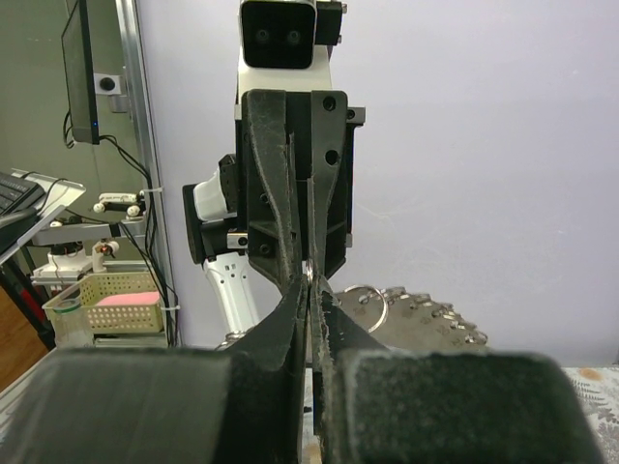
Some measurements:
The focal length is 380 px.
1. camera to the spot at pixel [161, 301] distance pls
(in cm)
81.7 cm
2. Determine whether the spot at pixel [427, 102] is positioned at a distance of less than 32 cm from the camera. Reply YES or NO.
NO
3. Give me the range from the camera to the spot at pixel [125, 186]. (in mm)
2426 mm
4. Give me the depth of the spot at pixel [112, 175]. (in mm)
2408 mm
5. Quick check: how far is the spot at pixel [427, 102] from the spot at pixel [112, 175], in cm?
227.2 cm
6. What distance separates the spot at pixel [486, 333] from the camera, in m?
0.836 m
